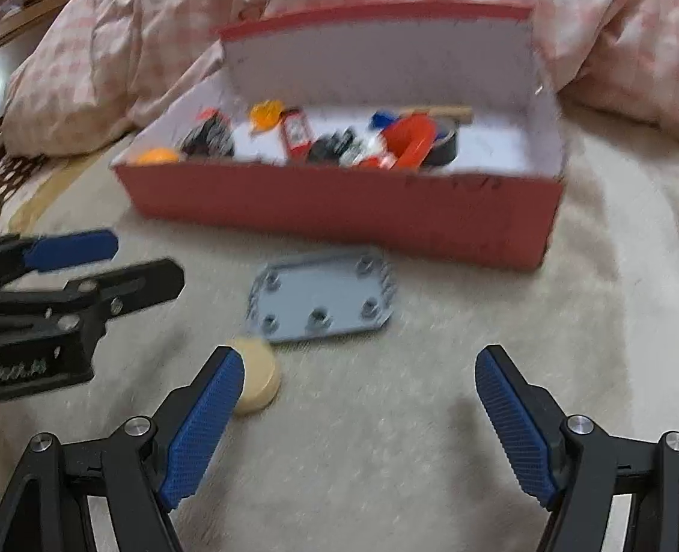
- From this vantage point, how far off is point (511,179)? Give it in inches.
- Approx. 4.9 inches.
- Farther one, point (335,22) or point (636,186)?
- Point (335,22).
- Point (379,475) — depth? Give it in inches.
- Approx. 4.5 inches.
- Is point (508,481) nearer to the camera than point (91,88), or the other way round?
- Point (508,481).
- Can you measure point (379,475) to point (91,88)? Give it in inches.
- Approx. 19.2 inches.
